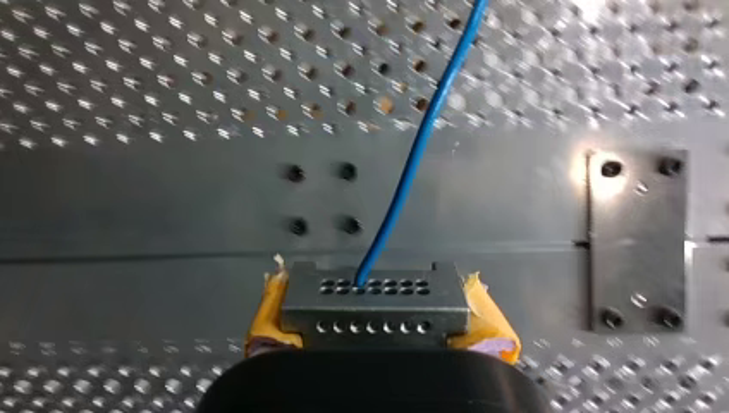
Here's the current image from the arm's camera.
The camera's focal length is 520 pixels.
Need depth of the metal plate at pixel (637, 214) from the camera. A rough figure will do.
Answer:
About 11 inches.
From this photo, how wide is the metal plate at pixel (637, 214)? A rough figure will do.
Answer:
About 2 inches.
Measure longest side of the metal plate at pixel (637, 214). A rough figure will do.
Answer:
About 4 inches.
